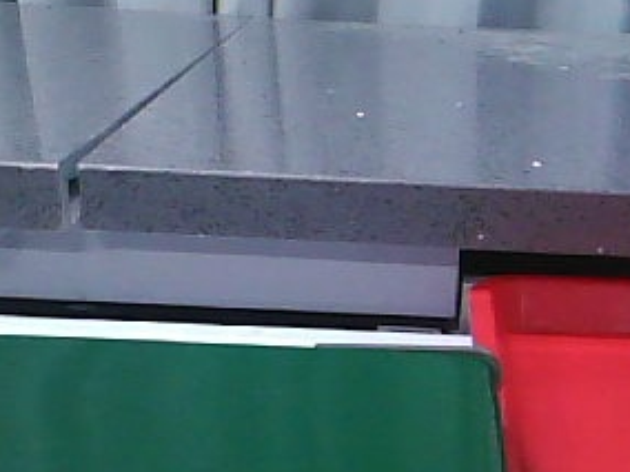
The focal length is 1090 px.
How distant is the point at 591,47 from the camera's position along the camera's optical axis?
1085mm

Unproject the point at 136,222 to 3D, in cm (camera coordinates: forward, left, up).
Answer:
(63.6, 10.2, 0.7)

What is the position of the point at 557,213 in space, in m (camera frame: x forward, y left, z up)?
(0.606, -0.136, 0.013)

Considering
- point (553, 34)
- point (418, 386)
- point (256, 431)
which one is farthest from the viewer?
point (553, 34)

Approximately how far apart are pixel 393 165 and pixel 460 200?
0.06 meters

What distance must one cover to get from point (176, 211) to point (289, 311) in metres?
0.09

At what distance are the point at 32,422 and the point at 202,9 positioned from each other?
88.3cm

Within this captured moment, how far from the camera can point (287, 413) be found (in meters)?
0.41

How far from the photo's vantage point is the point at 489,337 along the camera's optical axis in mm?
567

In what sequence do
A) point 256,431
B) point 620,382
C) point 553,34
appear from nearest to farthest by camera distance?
1. point 256,431
2. point 620,382
3. point 553,34

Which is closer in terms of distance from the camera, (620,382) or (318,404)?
(318,404)

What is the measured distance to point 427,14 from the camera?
48.58 inches

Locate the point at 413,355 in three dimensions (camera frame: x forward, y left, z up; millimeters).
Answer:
(458, -42, -51)

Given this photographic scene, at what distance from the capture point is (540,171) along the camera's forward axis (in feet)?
2.09

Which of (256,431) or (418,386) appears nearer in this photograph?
(256,431)

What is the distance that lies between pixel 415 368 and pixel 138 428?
117mm

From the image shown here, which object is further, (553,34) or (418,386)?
(553,34)

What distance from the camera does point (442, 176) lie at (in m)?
0.62

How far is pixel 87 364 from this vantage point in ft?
1.48

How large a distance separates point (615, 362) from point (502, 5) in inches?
27.80

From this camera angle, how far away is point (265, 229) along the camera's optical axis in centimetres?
62.9

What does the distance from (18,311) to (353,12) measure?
68.5cm

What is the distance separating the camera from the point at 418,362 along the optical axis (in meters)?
0.45
